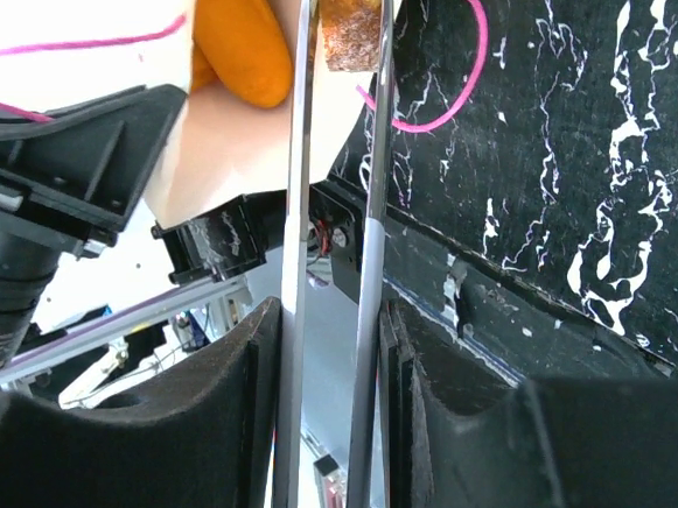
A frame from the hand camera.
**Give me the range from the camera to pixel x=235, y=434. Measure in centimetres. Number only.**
8.9

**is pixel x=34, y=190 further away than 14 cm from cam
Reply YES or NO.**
YES

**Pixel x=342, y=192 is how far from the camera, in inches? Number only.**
18.5

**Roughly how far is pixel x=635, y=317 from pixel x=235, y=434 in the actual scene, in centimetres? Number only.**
23.7

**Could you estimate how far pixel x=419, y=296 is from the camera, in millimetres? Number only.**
424

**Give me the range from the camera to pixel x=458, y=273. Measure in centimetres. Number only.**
37.1

